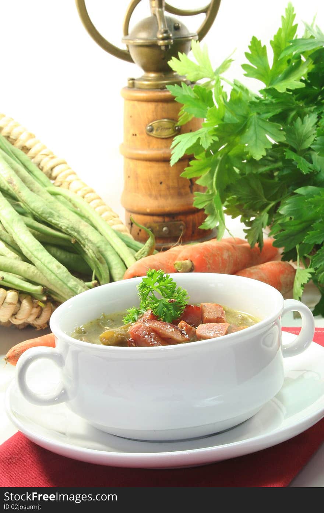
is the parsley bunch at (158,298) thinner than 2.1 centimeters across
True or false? false
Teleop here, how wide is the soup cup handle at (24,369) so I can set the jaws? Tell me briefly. For the soup cup handle at (24,369), the width is 2.7 centimeters.
